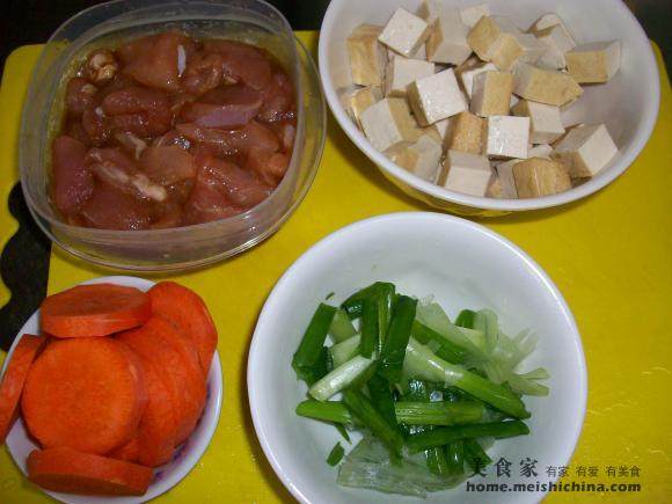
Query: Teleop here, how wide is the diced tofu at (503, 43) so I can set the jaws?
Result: 0.7 inches
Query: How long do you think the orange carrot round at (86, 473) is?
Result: 1.5 inches
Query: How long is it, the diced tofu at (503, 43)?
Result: 1.1 inches
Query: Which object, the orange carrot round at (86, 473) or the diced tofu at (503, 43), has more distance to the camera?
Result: The diced tofu
